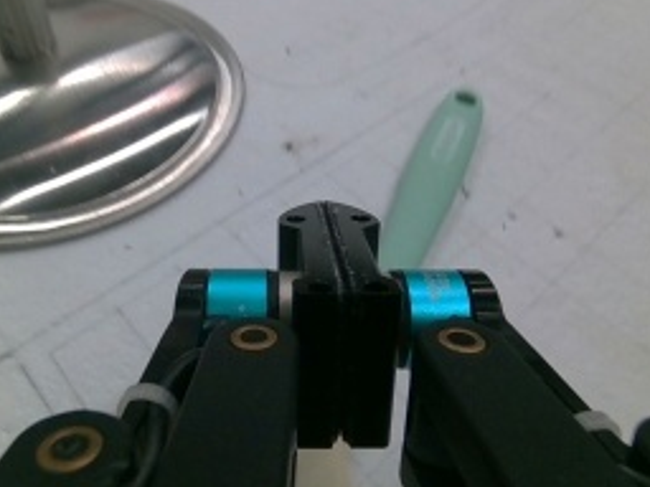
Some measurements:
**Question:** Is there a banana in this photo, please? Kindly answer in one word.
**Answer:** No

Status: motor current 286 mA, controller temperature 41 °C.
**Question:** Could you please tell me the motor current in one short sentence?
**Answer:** The motor current is 286 mA.

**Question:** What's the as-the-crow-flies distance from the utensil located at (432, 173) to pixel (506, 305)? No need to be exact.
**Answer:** Approx. 5 centimeters.

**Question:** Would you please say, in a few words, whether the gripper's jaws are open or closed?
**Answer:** Closed together

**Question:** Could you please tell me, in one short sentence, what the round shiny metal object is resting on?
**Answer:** It is resting on a pale, marked surface.

